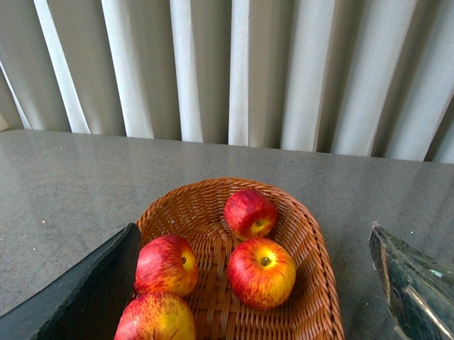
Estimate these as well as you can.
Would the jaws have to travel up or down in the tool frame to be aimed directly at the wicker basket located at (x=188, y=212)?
Go down.
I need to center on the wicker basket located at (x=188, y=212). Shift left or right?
Going by the photo, left.
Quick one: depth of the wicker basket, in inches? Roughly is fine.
It's roughly 17 in from the lens.
